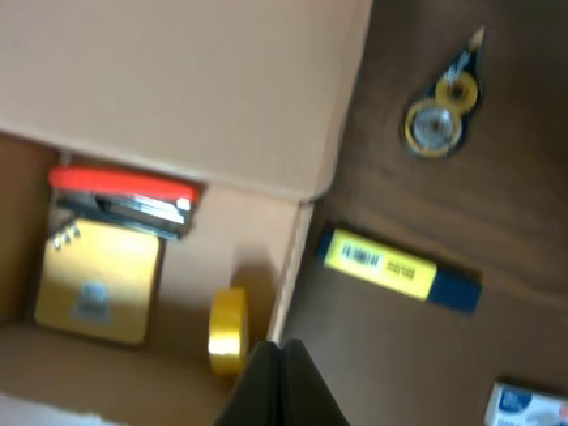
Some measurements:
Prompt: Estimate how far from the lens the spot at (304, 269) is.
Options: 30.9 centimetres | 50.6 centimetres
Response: 30.9 centimetres

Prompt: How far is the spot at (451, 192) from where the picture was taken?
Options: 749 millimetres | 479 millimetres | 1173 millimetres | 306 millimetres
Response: 306 millimetres

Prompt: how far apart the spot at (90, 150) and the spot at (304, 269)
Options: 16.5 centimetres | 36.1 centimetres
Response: 16.5 centimetres

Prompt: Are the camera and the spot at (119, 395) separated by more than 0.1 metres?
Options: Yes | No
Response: Yes

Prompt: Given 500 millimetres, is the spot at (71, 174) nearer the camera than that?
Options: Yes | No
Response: Yes

